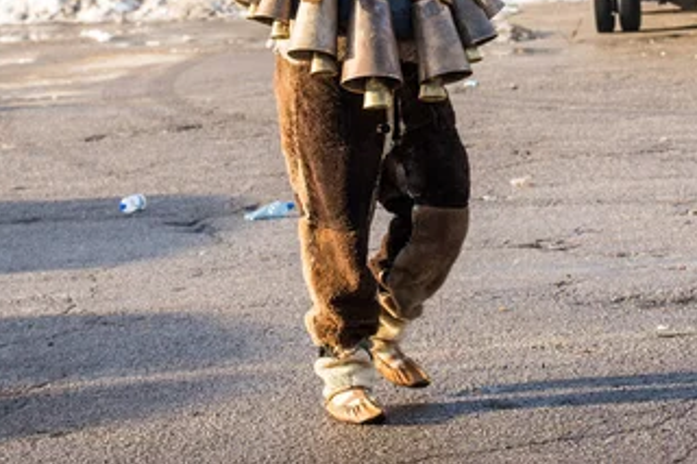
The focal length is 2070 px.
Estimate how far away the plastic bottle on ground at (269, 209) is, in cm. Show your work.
Opposite edges: (244, 214), (295, 208)
True span: about 24.5 cm
Span in pixels = sqrt((295 - 244)^2 + (214 - 208)^2) = 51 px
Depth = focal length * true span / span in pixels = 2070 * 24.5 / 51 = 994.4 cm
